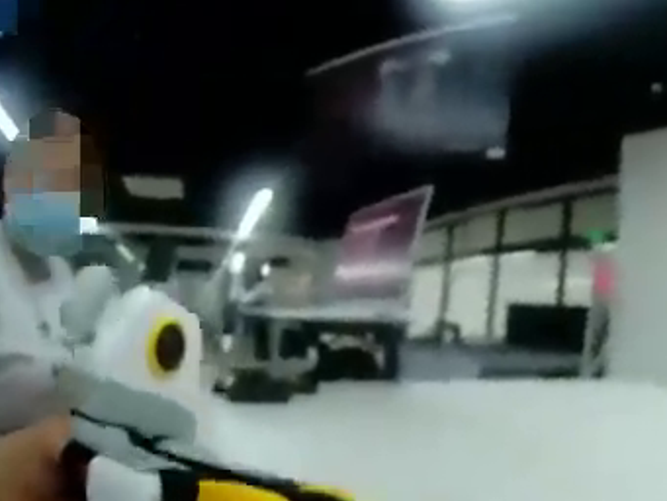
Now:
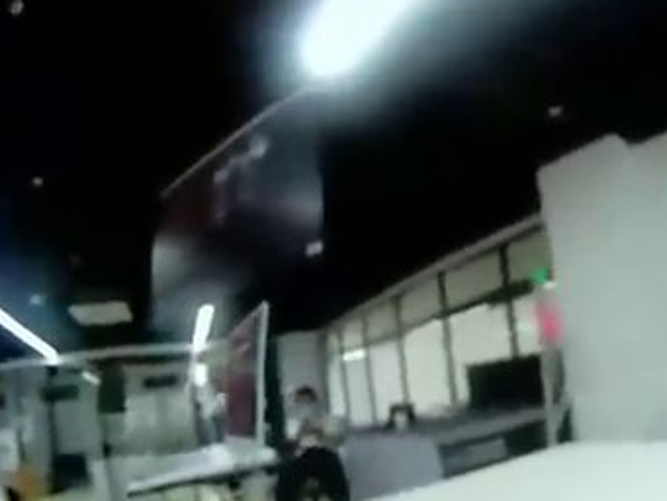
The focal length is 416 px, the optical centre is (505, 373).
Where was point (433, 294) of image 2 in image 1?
[490, 230]
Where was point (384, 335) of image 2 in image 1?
[431, 258]
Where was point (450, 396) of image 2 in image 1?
[487, 329]
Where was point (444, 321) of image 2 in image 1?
[495, 258]
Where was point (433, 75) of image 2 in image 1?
[547, 26]
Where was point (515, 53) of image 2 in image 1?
[629, 26]
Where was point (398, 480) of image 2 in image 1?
hidden
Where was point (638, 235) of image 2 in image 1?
out of view
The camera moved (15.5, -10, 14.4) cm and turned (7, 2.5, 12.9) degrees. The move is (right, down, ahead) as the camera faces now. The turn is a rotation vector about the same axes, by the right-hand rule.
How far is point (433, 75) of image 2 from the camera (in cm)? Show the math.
Match in image 1: (547, 26)
Lens distortion: too large to triangulate
Estimated depth ≈ 207.6 cm
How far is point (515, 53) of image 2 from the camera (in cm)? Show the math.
Match in image 1: (629, 26)
Lens distortion: too large to triangulate
Estimated depth ≈ 199.0 cm
